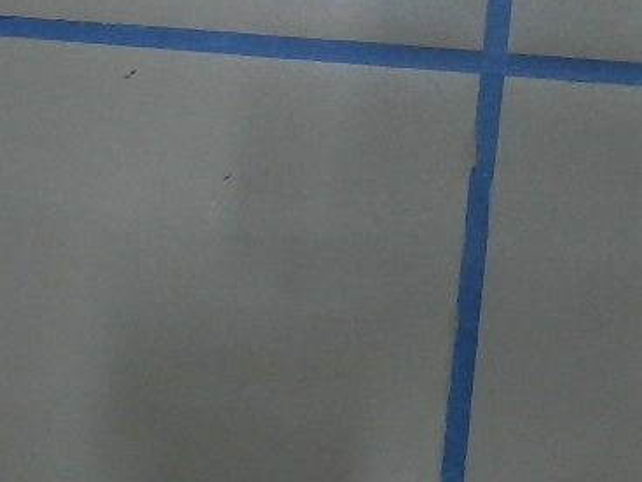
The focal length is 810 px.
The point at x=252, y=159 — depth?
35.5 cm.
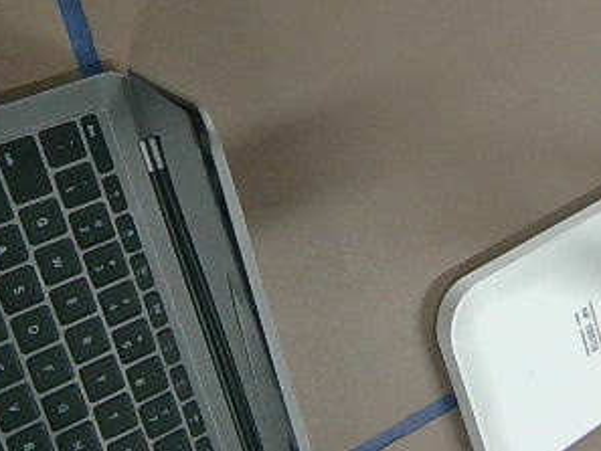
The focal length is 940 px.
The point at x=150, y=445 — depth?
45.5 cm.
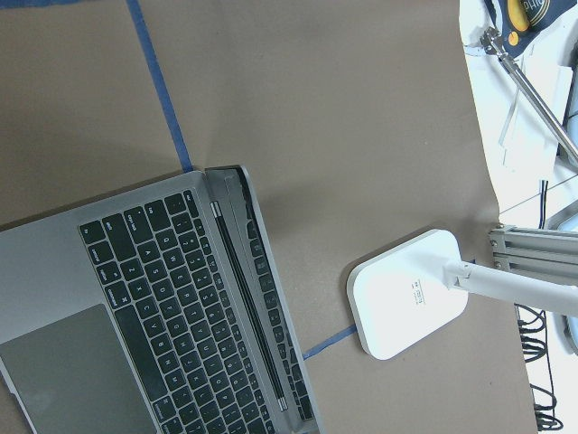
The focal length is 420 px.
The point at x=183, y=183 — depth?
40.0 cm.
